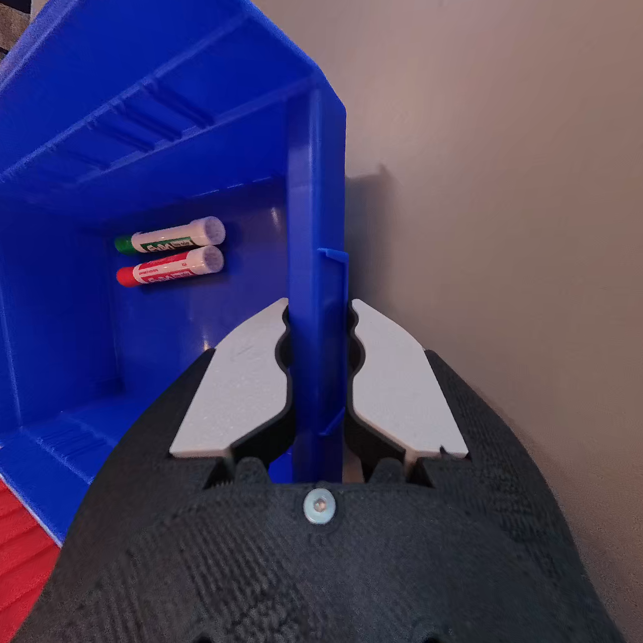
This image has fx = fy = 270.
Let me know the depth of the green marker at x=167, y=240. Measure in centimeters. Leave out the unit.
19.8
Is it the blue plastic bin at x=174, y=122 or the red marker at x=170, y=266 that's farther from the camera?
red marker
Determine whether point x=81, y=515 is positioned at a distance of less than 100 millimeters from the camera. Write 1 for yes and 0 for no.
1
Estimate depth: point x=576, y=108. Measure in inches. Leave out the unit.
4.0
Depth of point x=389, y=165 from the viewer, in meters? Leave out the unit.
0.136
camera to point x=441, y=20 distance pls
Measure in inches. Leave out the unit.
4.6
